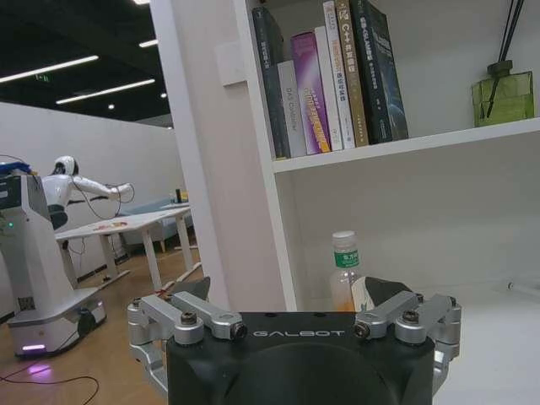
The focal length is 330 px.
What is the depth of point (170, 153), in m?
6.716
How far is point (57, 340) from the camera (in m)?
2.349
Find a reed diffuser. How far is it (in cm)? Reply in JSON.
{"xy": [503, 99], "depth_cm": 65.0}
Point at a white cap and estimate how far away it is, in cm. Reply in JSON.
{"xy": [343, 240], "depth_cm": 56.6}
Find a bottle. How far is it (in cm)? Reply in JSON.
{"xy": [346, 274], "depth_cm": 57.0}
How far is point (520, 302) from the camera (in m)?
0.638
